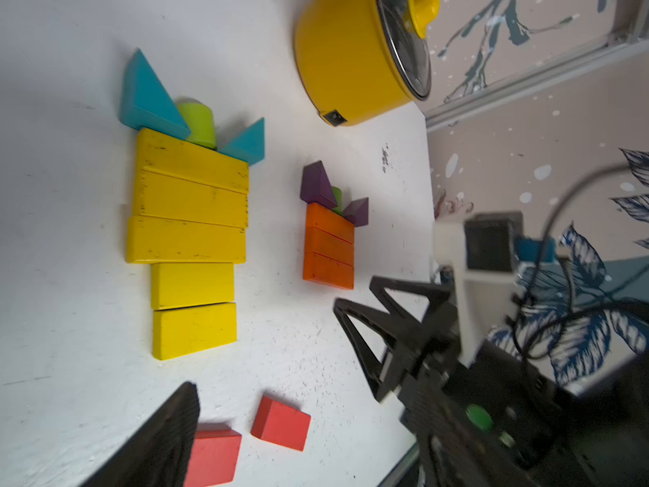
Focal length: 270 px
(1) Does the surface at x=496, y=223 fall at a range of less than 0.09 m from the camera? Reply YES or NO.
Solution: NO
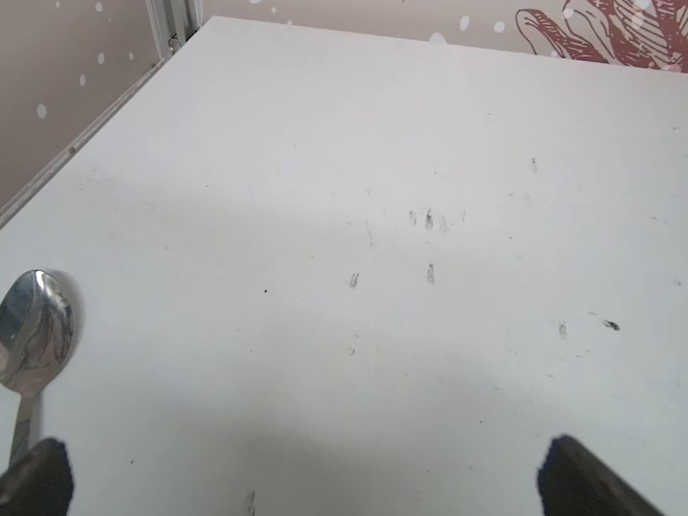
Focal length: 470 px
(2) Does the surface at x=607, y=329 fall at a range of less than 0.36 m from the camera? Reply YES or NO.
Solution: YES
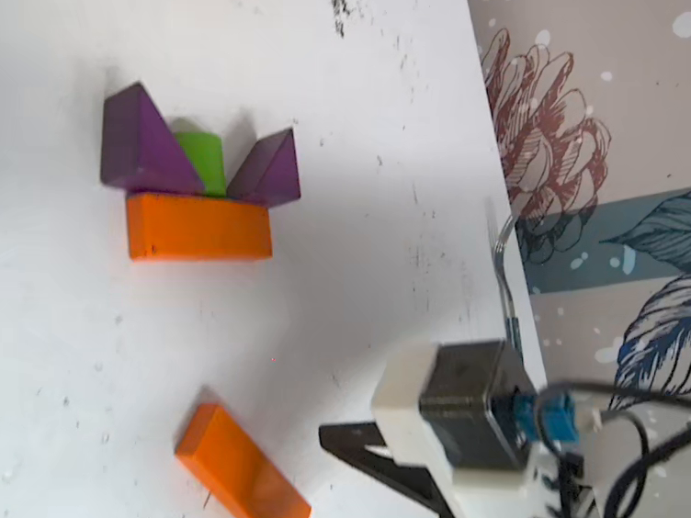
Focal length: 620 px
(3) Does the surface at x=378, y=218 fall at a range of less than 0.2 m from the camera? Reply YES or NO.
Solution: NO
